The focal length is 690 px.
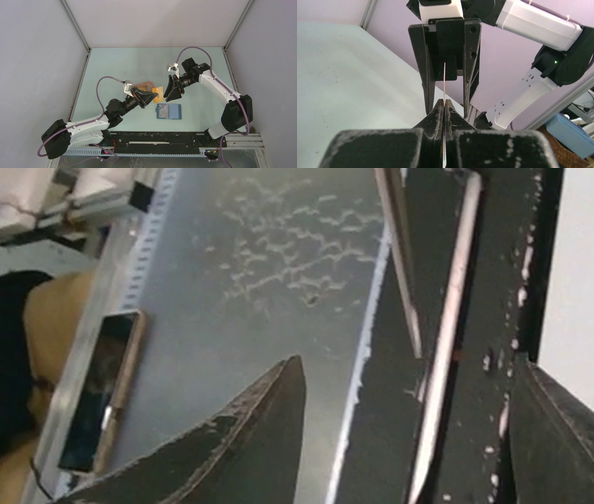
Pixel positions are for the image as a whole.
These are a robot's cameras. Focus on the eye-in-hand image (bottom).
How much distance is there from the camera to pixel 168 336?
27.03 inches

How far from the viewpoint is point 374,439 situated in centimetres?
45.4

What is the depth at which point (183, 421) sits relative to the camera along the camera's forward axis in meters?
0.62

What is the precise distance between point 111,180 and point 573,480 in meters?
0.88

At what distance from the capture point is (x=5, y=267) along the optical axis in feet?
3.97

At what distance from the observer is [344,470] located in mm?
464

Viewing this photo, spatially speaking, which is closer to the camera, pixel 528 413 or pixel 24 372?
pixel 528 413

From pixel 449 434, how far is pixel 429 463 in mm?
21

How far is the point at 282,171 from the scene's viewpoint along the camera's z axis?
63.9 cm

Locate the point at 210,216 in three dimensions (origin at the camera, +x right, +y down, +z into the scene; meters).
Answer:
(-0.083, -0.119, 0.706)

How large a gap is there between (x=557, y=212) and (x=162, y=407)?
0.40 meters

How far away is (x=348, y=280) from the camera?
0.52m

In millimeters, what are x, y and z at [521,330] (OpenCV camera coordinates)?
(135, -3, 402)

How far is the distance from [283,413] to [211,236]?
58.3cm

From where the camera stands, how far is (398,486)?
0.43 m

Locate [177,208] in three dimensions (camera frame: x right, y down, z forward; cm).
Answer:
(-12.5, -13.7, 76.3)

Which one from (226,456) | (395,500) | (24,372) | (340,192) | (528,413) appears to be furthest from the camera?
(24,372)

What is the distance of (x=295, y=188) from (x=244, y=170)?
95 mm

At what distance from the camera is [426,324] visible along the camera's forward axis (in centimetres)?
45.3

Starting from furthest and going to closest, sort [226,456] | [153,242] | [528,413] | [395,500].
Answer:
[153,242] → [395,500] → [528,413] → [226,456]

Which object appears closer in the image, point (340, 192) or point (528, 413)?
point (528, 413)

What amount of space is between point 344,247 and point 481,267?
134mm
